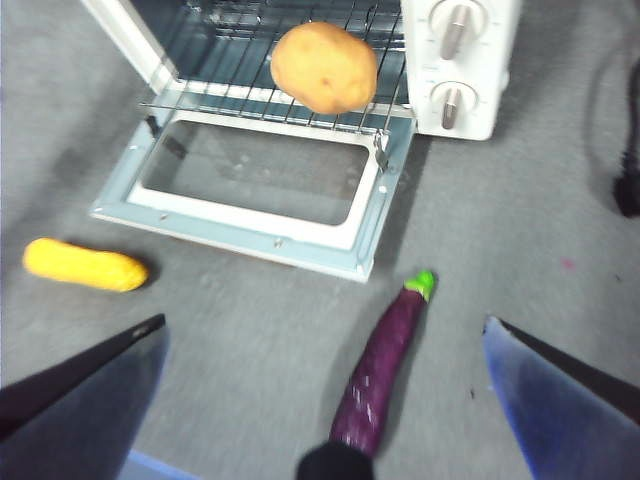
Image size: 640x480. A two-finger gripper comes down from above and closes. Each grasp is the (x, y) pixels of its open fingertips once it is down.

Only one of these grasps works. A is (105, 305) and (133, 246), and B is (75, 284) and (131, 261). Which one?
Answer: A

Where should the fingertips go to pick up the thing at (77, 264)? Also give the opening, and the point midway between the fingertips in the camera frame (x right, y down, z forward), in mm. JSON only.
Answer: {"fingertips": [[82, 296], [105, 247]], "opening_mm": 54, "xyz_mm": [-236, 33, 456]}

